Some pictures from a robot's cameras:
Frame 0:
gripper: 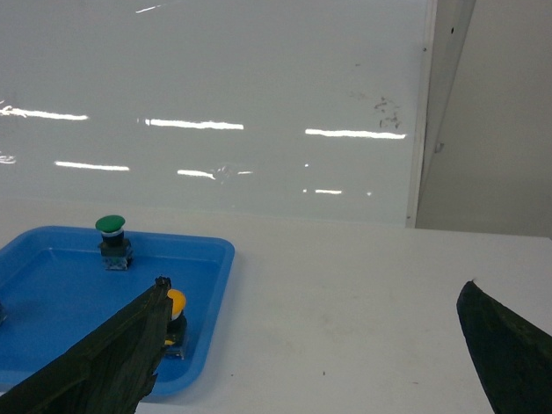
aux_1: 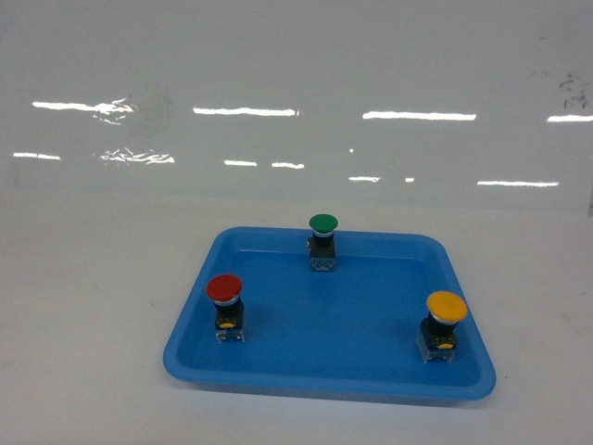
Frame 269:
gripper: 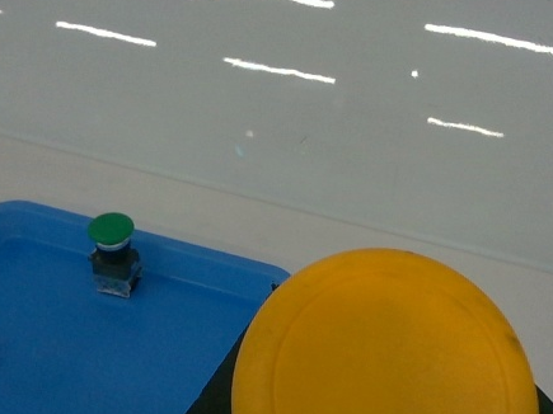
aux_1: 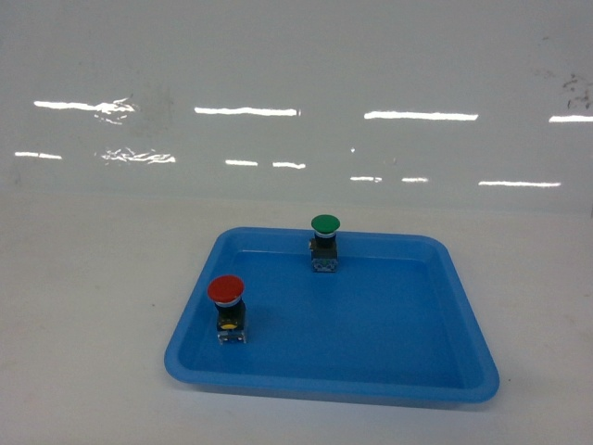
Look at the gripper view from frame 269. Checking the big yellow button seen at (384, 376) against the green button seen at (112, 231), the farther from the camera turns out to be the green button.
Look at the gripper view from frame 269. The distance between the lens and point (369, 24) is 55.4 cm.
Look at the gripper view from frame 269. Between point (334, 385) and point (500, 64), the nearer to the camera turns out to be point (334, 385).
